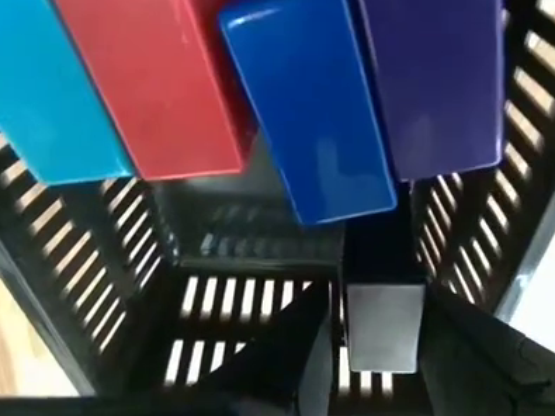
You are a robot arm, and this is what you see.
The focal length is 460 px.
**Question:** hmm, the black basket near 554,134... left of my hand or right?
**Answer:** Right.

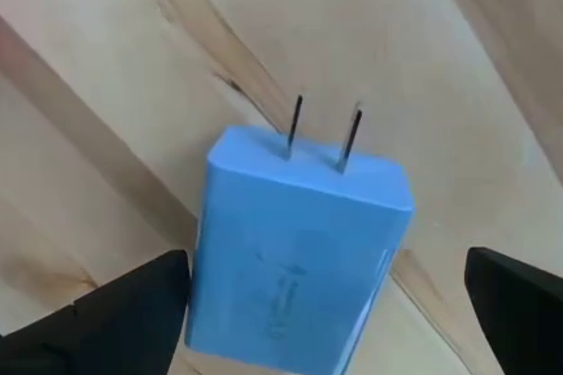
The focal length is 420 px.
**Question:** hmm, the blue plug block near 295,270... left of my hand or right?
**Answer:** Left.

